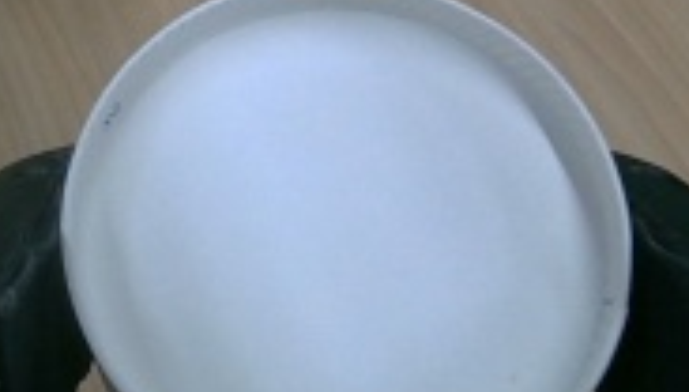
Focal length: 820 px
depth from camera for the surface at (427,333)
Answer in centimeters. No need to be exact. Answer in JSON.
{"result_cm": 8}
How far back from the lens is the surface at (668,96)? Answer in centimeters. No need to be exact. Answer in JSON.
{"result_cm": 36}
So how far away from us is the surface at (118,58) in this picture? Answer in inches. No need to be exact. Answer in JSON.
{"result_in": 14}
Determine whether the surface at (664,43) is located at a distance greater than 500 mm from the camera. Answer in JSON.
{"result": false}
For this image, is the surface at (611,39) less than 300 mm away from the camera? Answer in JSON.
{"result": false}
